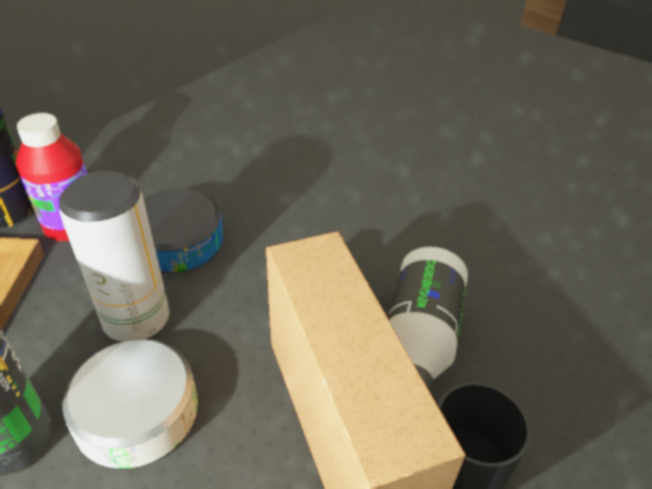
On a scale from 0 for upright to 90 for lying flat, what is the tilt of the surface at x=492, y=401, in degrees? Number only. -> 0
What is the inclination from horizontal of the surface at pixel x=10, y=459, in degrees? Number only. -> 90
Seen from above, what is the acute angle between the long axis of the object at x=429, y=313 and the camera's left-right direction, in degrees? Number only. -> 74
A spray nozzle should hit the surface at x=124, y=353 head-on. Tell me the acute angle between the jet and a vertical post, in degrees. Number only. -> 0
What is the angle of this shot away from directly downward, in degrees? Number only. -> 47
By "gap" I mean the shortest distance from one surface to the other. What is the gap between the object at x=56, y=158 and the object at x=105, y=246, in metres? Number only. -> 0.097
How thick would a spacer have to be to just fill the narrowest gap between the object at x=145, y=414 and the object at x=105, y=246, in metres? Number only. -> 0.020
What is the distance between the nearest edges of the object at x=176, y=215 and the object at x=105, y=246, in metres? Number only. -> 0.025
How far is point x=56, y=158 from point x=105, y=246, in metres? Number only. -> 0.155
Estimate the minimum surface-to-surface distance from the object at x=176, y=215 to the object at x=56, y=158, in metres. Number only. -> 0.041
